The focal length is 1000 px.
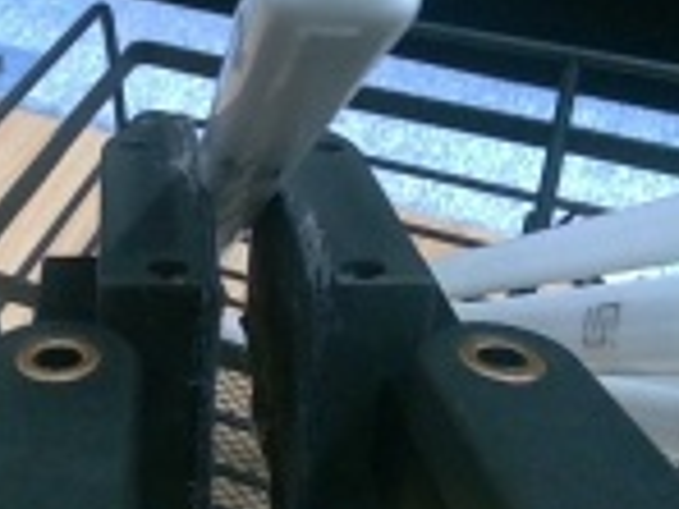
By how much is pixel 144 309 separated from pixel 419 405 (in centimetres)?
2.2

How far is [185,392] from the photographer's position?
81mm

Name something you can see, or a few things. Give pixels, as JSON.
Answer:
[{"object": "wire basket", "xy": [38, 126]}, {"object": "spoon", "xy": [309, 29]}]

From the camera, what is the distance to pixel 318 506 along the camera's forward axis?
0.279ft

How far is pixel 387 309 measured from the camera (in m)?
0.081

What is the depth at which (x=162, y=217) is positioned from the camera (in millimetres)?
87

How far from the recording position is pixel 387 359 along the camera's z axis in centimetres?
8.2

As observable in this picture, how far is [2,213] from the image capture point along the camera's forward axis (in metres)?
0.187

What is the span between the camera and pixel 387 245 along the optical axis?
0.283 feet

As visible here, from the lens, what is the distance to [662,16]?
1142mm

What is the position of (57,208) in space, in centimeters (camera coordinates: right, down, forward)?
(-11.1, -1.8, 38.2)

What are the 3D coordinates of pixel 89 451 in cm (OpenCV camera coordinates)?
(-1.6, 1.3, 6.2)
